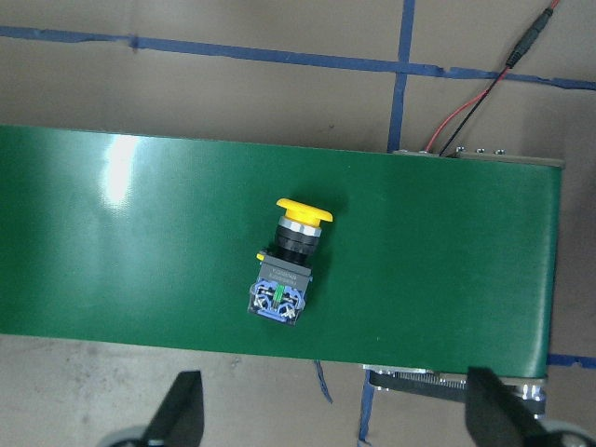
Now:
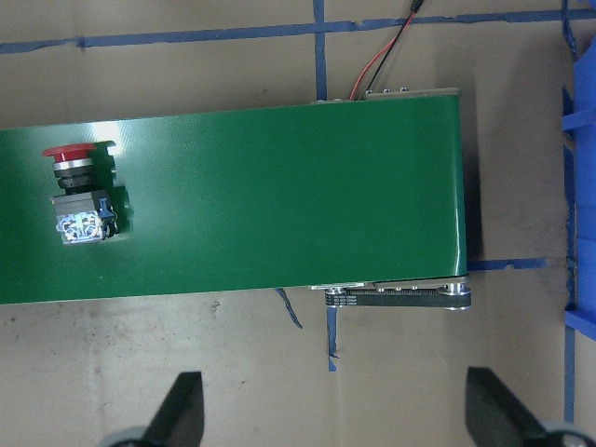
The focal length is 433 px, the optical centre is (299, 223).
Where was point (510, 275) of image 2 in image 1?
[578, 374]
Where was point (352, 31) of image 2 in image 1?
[438, 77]
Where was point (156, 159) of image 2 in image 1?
[206, 189]
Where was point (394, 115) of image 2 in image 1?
[489, 179]
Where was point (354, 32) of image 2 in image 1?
[439, 78]
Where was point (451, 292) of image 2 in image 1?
[523, 395]
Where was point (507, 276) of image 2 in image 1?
[575, 374]
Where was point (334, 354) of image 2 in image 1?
[365, 439]
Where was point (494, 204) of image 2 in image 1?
[570, 292]
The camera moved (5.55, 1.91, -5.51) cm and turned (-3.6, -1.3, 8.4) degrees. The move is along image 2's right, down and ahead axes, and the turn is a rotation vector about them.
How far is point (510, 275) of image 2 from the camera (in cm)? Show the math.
Same point in image 1: (578, 374)
Lens distortion: small
With the camera's turn undone = (578, 374) rotated by (3.6, 1.3, -8.4) degrees = (604, 304)
Shift in x = 604 - 510 = 94 px
Pixels from centre = 604 - 299 = 305 px
Depth = (focal length * move right - pixels from centre * move ahead) / shift = (433 * 5.55 - 305 * (-5.51)) / 94 = (2403.15 - (-1680.55)) / 94 = 4083.7 / 94 = 43.4 cm
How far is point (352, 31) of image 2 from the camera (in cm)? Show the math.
Same point in image 1: (438, 77)
Lens distortion: small
With the camera's turn undone = (438, 77) rotated by (3.6, 1.3, -8.4) degrees = (427, 25)
Shift in x = 427 - 352 = 75 px
Pixels from centre = 427 - 299 = 128 px
Depth = (focal length * move right - pixels from centre * move ahead) / shift = (433 * 5.55 - 128 * (-5.51)) / 75 = (2403.15 - (-705.28)) / 75 = 3108.43 / 75 = 41.4 cm
